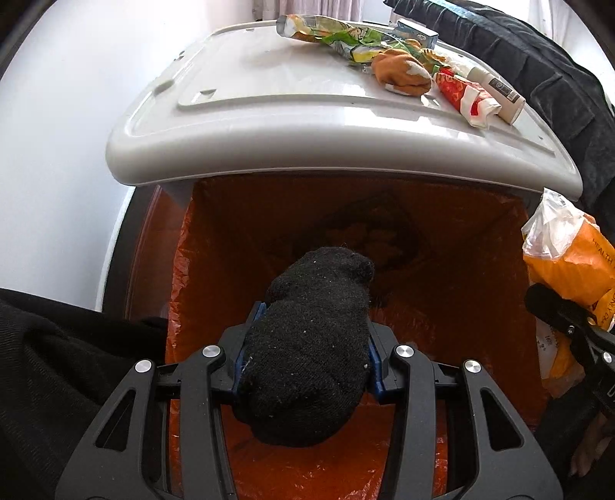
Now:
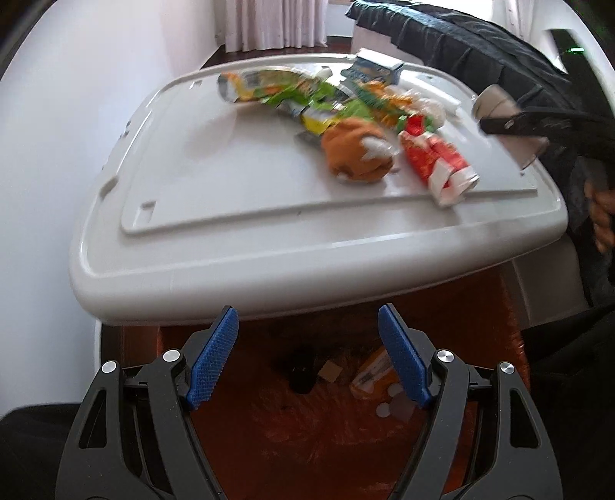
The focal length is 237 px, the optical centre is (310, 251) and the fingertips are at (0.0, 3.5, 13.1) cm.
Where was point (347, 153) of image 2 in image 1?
[394, 67]
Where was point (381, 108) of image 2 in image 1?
[419, 57]
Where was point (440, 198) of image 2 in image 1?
[469, 118]
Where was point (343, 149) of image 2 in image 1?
[390, 65]
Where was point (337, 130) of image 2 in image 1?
[386, 54]
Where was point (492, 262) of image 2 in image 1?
[518, 181]
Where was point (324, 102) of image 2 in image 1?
[373, 42]
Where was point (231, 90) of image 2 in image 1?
[289, 27]
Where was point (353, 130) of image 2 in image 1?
[399, 55]
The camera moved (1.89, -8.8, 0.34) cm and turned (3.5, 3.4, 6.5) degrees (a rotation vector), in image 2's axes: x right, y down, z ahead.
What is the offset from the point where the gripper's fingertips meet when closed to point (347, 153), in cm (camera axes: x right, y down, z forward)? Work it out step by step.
Same point in image 1: (394, 67)
Lens distortion: too large to triangulate
Estimated depth ≈ 16.1 cm
Right of the camera ≈ 2.7 cm
Down from the camera ≈ -7.2 cm
From the fingertips = (right, down, depth) − fingertips = (2.7, -7.2, 16.1) − (0.0, 3.5, 13.1) = (2.7, -10.7, 3.0) cm
Would closing now pinch that exact spot? no
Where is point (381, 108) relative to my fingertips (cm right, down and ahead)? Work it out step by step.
Same point in image 1: (419, 57)
Lens distortion: too large to triangulate
Estimated depth ≈ 21.6 cm
Right of the camera ≈ 7.8 cm
Down from the camera ≈ -15.6 cm
From the fingertips = (right, down, depth) − fingertips = (7.8, -15.6, 21.6) − (0.0, 3.5, 13.1) = (7.8, -19.1, 8.5) cm
Would closing now pinch that exact spot? no
